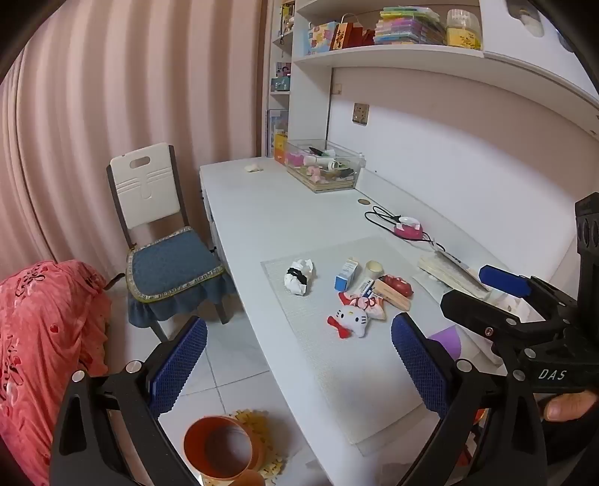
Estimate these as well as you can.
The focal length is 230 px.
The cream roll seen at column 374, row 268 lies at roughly 46.6 cm from the camera.
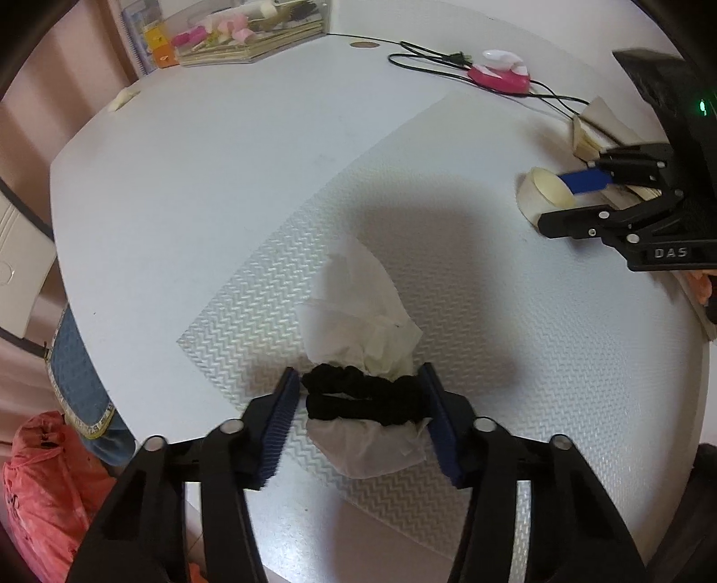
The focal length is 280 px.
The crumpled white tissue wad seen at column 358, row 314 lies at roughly 10.0 cm from the camera.
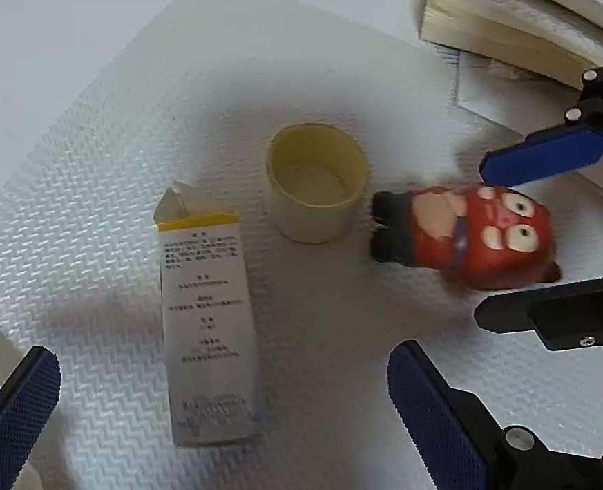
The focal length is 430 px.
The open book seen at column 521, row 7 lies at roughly 21.4 cm from the camera.
